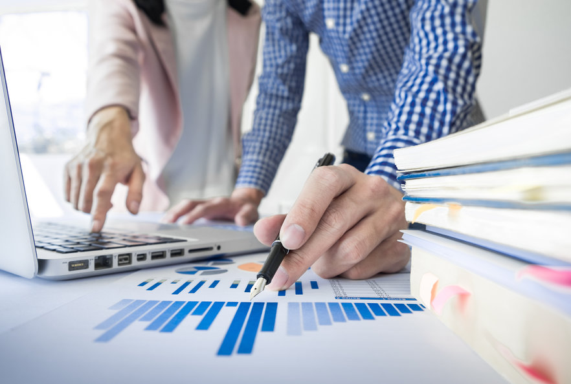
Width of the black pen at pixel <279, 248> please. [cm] 1.2cm
